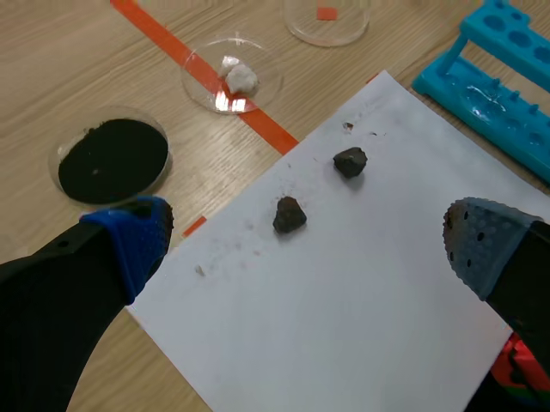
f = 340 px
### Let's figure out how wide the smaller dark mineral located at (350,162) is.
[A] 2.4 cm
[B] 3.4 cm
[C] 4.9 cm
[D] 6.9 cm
A

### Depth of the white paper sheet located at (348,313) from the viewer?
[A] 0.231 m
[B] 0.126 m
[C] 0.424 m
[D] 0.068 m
A

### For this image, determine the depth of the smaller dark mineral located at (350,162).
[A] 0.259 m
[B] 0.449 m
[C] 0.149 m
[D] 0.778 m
A

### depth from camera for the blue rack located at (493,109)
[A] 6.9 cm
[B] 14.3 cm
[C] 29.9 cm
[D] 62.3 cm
C

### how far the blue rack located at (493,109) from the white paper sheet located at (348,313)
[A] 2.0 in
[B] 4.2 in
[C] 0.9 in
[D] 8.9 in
D

